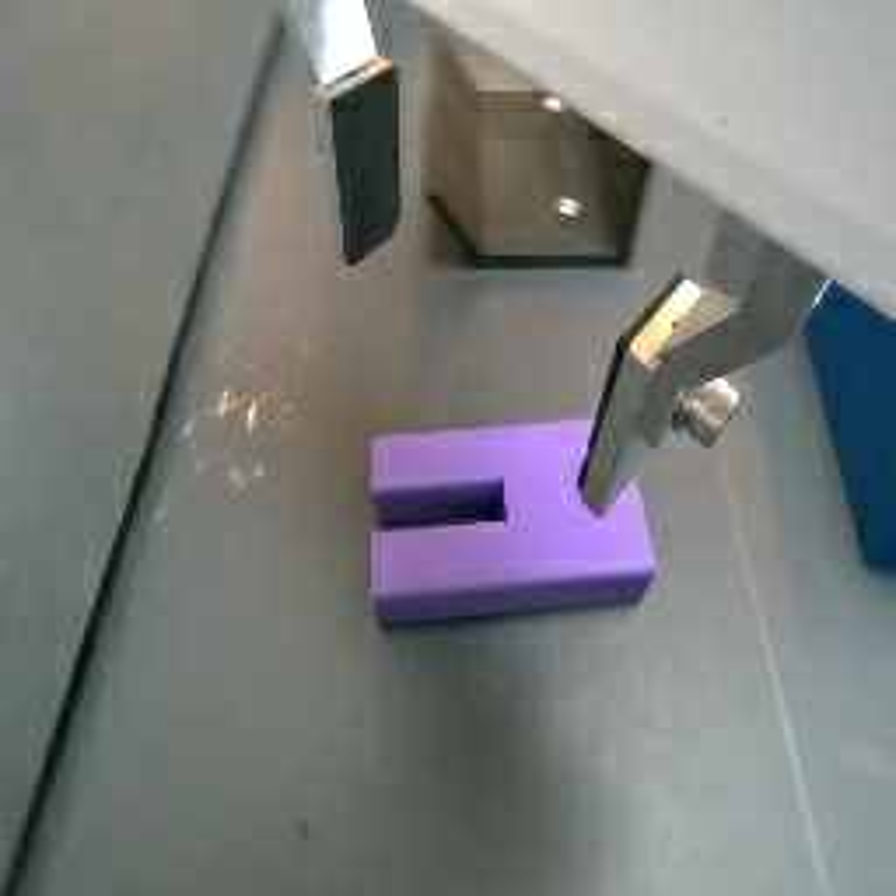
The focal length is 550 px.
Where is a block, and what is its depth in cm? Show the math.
Position in the image: (435, 498)
Endpoints: (384, 531), (642, 508)
Size in the image = sqrt((642 - 384)^2 + (531 - 508)^2) = 259 px
True size: about 10.0 cm
Distance = focal length * true size / size in the image = 550 * 10.0 / 259 = 21.2 cm
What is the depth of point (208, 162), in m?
0.310
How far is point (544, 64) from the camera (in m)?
0.074
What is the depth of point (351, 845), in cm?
17.5
